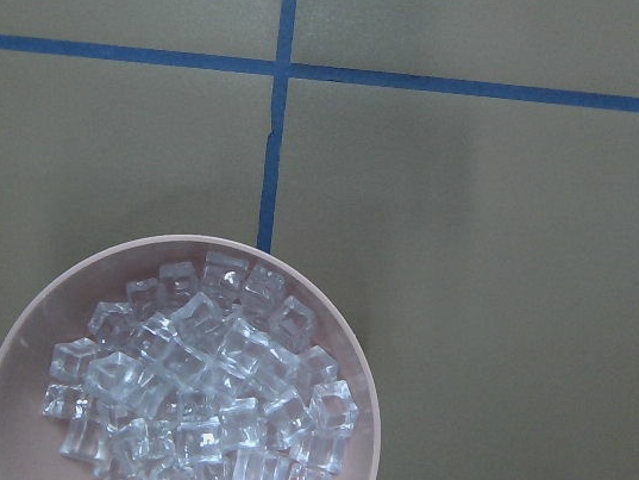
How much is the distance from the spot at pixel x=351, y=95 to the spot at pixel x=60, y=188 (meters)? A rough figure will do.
0.21

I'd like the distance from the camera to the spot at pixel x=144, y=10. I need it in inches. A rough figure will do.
15

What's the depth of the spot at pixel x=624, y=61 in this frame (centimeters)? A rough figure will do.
39

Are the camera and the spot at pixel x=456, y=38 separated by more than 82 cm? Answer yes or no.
no

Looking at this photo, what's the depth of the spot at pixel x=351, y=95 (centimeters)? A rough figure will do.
38

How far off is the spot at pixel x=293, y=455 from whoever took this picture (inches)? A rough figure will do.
13

